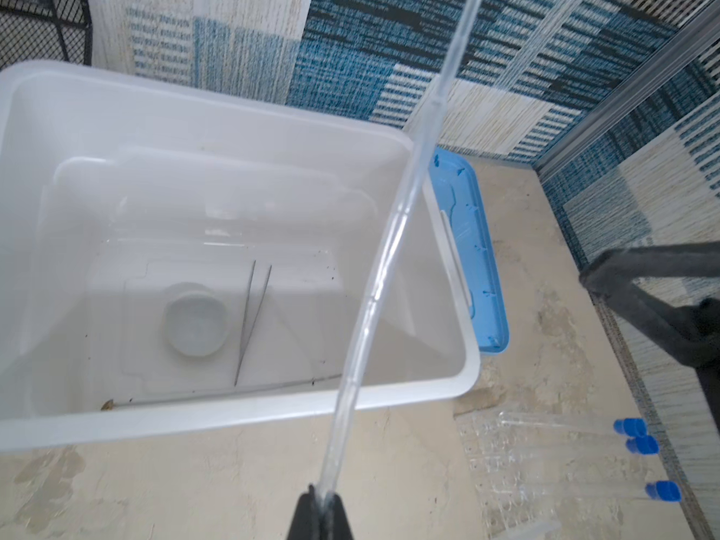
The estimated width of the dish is 62mm.
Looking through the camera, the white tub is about 202mm away.
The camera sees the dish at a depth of 375mm.
